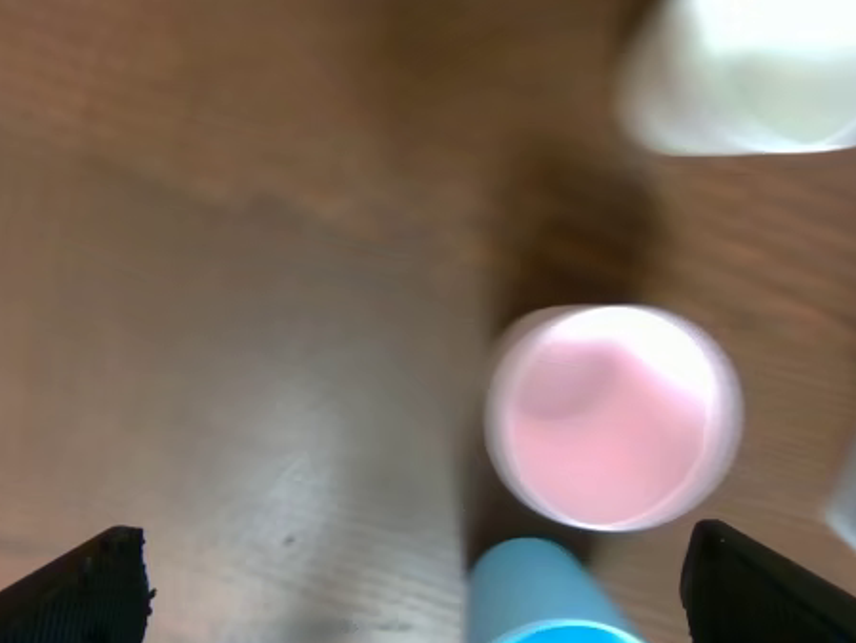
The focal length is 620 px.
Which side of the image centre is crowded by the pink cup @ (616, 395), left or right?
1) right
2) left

1) right

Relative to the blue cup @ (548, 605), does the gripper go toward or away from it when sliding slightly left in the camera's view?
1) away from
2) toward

1) away from

